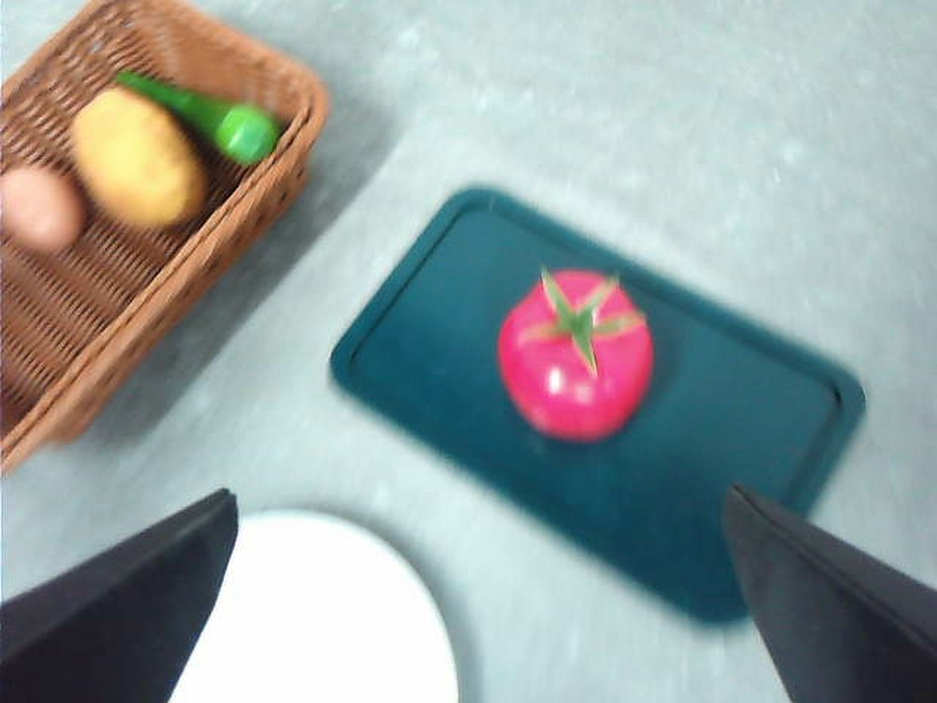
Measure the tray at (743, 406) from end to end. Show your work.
True size ≈ 25.8 cm
Edges: (399, 267), (797, 510)
Apparent size = √((797 - 399)² + (510 - 267)²) = 466 px
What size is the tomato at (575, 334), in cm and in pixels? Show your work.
True size ≈ 8.4 cm
Edges: (575, 271), (575, 440)
Apparent size = 440 - 271 = 169 px
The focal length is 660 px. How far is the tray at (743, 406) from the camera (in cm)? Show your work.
Depth = focal length × true size / apparent size = 660 × 25.8 / 466 = 36.5 cm
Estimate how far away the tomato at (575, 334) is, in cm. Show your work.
Depth = focal length × true size / apparent size = 660 × 8.4 / 169 = 32.8 cm
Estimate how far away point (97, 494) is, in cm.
38.1
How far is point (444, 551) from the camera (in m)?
0.351
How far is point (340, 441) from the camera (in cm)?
37.7
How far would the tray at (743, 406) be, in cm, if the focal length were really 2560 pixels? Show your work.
Depth = focal length × true size / apparent size = 2560 × 25.8 / 466 = 141.7 cm
